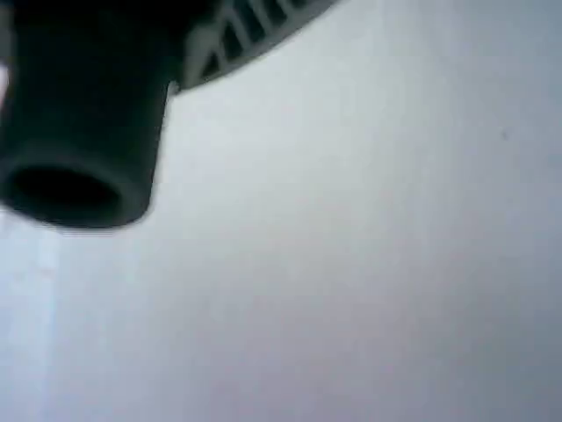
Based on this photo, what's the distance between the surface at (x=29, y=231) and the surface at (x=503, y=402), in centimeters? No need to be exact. About 28cm
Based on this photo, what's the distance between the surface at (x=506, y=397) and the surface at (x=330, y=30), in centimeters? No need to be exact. About 22cm
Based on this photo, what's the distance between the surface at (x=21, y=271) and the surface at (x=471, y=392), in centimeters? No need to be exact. About 26cm
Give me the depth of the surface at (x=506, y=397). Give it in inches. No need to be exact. About 9in
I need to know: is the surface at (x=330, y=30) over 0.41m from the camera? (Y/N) N
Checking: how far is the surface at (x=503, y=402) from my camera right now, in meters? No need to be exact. About 0.22m
